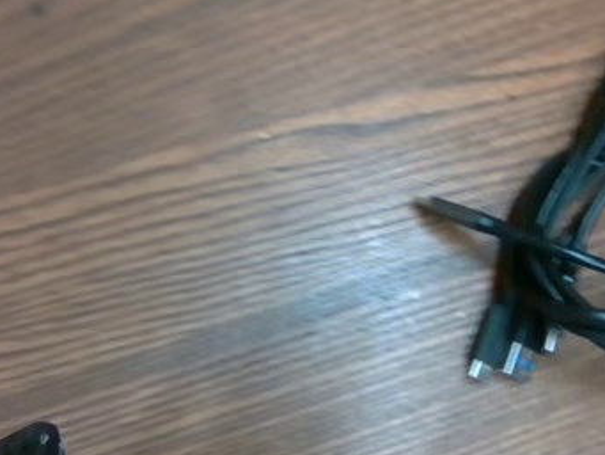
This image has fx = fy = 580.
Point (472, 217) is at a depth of 0.210 meters.
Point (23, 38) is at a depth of 0.253 meters.
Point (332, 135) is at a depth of 0.239 meters.
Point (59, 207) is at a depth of 0.230 meters.
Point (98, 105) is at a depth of 0.243 meters.
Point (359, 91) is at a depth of 0.245 meters.
